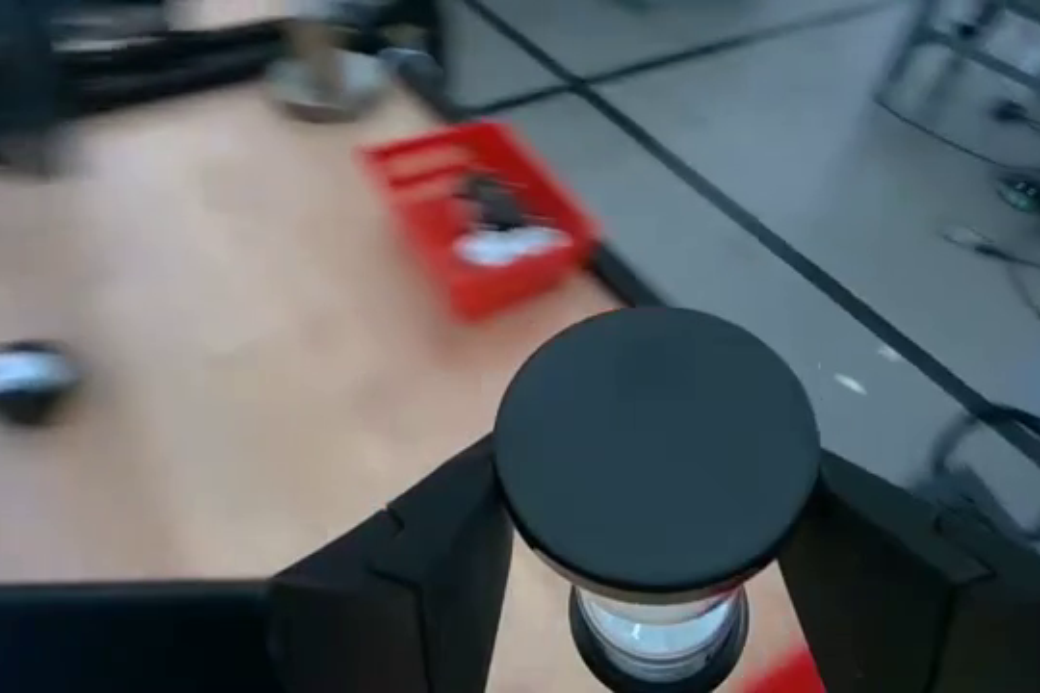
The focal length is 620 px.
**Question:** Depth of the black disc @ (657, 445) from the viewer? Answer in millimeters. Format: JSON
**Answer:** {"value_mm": 84}

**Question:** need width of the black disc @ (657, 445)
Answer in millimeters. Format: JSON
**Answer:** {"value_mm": 43}

